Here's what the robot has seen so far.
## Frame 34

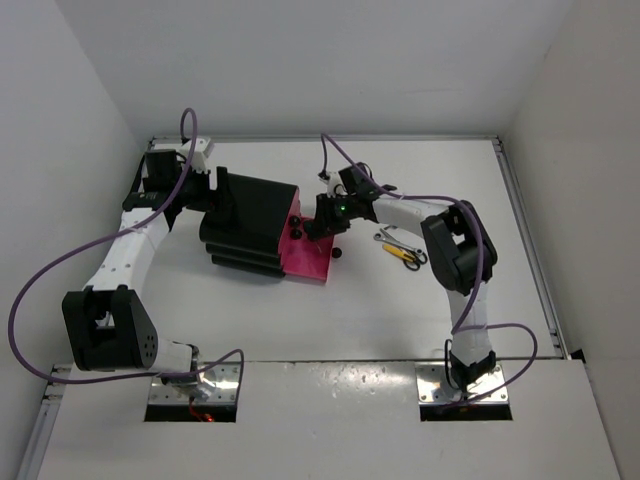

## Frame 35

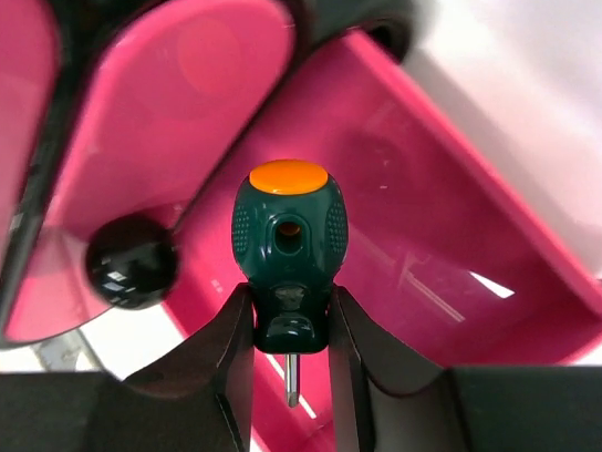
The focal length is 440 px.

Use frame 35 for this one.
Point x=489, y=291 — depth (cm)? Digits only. 16.2
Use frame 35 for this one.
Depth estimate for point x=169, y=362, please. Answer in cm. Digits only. 8.2
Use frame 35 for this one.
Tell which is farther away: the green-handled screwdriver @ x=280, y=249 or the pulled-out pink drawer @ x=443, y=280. pulled-out pink drawer
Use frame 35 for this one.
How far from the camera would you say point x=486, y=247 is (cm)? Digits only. 15.8
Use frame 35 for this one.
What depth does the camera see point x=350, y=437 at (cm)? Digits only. 8.2
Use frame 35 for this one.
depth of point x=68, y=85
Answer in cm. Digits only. 8.0
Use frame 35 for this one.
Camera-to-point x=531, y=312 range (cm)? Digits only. 15.4
